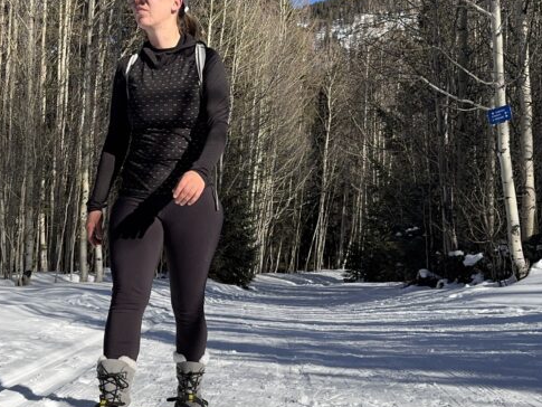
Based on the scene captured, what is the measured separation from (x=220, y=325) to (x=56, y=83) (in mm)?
9557

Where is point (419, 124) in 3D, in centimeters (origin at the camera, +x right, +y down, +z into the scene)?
(429, -231, 2162)

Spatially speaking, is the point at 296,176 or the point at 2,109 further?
the point at 296,176

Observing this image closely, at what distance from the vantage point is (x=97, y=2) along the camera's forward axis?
17.1 metres

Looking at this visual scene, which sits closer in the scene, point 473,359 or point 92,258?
point 473,359

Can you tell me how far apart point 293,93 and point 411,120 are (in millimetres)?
5148

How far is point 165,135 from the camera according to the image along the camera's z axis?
8.69 ft

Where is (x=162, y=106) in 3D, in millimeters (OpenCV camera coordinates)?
(-420, -373, 2645)

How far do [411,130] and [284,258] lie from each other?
74.1ft

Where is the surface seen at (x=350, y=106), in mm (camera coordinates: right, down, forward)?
(3776, -4758, 35528)

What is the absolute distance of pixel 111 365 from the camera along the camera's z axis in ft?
7.74

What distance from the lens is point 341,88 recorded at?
3620 centimetres

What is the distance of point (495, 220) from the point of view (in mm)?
15604

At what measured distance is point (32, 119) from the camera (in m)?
14.4

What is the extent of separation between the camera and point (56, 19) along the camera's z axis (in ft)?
53.8

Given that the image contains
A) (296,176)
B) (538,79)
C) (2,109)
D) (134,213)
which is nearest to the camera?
(134,213)

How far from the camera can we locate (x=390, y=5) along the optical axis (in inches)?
729

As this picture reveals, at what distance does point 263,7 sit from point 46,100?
12133mm

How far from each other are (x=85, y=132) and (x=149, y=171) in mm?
13812

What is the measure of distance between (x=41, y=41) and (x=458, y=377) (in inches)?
539

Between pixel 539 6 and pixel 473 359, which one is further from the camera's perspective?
pixel 539 6

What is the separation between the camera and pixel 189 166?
103 inches

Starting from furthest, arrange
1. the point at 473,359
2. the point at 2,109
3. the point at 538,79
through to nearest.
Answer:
1. the point at 538,79
2. the point at 2,109
3. the point at 473,359
